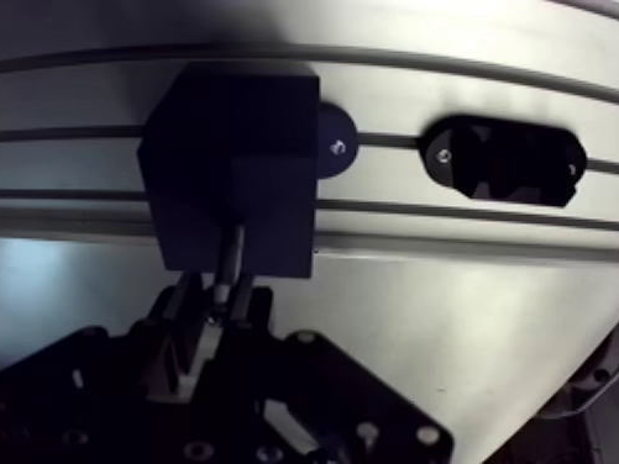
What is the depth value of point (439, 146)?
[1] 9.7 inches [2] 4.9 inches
1
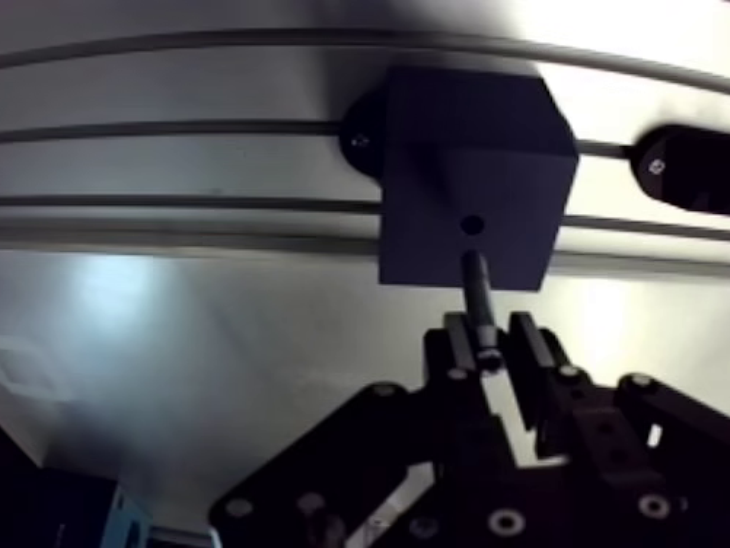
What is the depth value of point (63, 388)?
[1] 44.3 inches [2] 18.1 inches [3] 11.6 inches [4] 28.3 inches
2
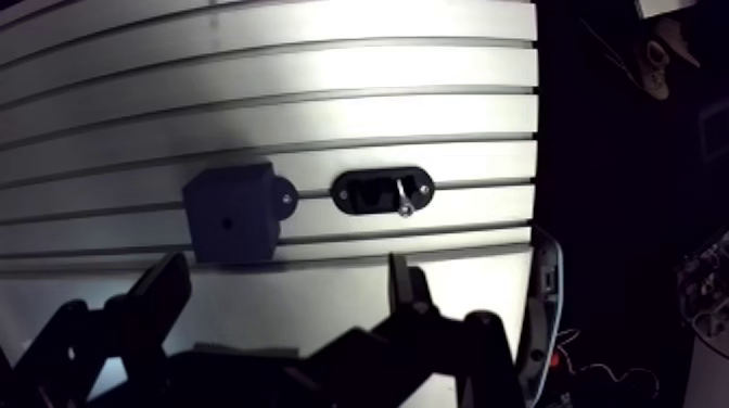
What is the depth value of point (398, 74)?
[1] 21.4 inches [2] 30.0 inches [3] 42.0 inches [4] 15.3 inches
4
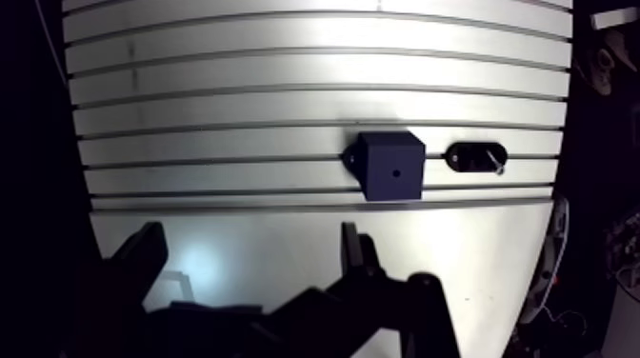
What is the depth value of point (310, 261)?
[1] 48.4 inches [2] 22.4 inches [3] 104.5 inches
2
